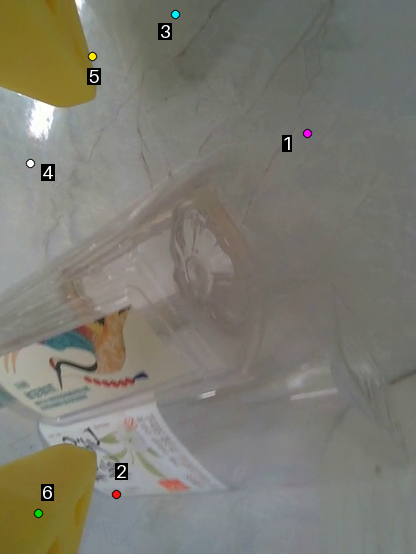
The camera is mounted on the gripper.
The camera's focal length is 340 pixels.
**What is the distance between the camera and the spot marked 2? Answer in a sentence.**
In camera coordinates, the spot marked 2 has a depth of 180 mm.

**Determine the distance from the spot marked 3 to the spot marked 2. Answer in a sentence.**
The Euclidean distance from the spot marked 3 to the spot marked 2 measures 214 mm.

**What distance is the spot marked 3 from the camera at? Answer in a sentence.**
The spot marked 3 has a depth from the camera of 99 mm.

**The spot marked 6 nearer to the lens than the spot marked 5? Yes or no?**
Yes.

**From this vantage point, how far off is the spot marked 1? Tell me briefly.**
The spot marked 1 sits 108 mm from the camera.

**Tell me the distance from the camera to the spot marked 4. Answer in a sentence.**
As far as I can tell, the spot marked 4 is 138 mm from the camera.

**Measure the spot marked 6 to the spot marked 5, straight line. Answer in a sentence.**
The actual distance between the spot marked 6 and the spot marked 5 is close to 127 mm.

